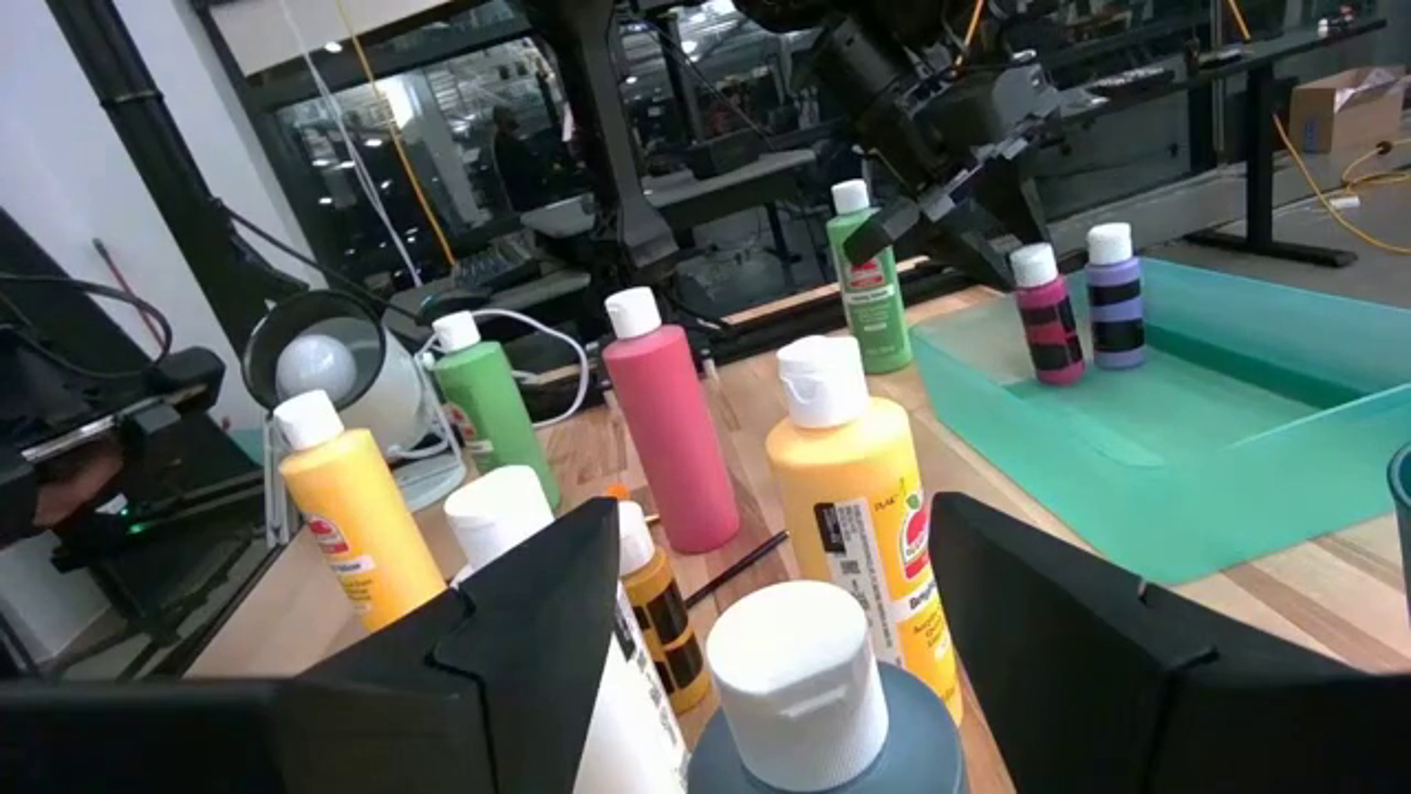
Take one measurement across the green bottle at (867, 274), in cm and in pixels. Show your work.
Actual size ≈ 16.5 cm
Endpoints: (846, 181), (889, 372)
Apparent size = sqrt((889 - 846)^2 + (372 - 181)^2) = 196 px
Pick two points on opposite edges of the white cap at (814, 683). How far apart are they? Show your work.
Actual size ≈ 2.8 cm
Endpoints: (721, 706), (875, 669)
Apparent size = sqrt((875 - 721)^2 + (706 - 669)^2) = 158 px
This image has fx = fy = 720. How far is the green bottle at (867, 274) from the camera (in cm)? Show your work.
Distance from the camera = focal length * actual size / apparent size = 720 * 16.5 / 196 = 60.6 cm
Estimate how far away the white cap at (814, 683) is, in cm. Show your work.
Distance from the camera = focal length * actual size / apparent size = 720 * 2.8 / 158 = 12.8 cm
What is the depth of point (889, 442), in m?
0.226
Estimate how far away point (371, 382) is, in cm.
56.5
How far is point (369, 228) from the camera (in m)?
3.762
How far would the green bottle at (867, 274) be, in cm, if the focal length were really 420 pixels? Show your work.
Distance from the camera = focal length * actual size / apparent size = 420 * 16.5 / 196 = 35.4 cm
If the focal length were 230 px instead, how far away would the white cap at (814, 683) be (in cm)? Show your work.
Distance from the camera = focal length * actual size / apparent size = 230 * 2.8 / 158 = 4.1 cm
